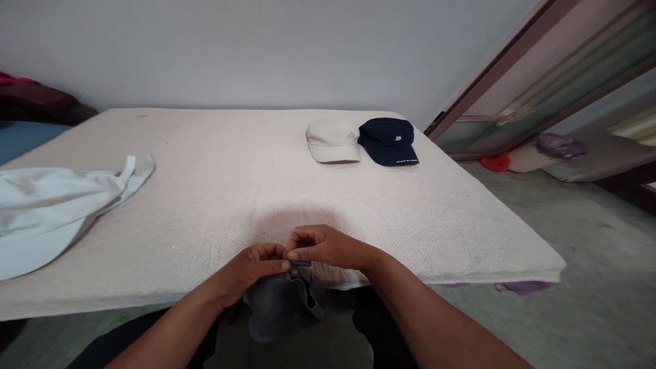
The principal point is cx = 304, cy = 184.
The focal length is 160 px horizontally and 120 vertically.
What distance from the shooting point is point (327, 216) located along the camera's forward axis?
36.0 cm

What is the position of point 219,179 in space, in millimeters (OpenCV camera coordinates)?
(-222, -19, 425)

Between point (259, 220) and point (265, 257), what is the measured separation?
117 mm

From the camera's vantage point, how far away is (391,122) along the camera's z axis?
52.8cm

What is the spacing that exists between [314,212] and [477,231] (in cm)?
35.7

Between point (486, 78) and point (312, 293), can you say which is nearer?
point (312, 293)

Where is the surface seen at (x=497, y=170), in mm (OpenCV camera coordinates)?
(1357, -138, 1141)

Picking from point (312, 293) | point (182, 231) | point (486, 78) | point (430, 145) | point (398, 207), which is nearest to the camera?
point (312, 293)

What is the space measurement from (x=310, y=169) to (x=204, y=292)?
384mm

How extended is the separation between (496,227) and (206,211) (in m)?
0.65

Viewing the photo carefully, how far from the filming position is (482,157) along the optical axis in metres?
1.16

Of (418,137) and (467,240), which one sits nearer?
(467,240)

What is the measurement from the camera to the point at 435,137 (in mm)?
994

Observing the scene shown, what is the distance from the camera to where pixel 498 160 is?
3.688 ft

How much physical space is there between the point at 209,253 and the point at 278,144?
430 millimetres

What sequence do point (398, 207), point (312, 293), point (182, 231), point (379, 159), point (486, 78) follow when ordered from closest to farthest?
1. point (312, 293)
2. point (182, 231)
3. point (398, 207)
4. point (379, 159)
5. point (486, 78)

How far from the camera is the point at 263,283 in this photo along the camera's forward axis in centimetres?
21.2

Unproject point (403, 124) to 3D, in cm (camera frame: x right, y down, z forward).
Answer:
(31.7, -25.7, 51.7)

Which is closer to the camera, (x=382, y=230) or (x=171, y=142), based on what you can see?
(x=382, y=230)

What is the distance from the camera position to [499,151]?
1103 mm

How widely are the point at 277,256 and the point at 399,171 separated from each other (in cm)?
43.7

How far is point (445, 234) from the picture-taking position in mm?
345

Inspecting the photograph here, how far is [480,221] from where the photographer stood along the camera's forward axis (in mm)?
371
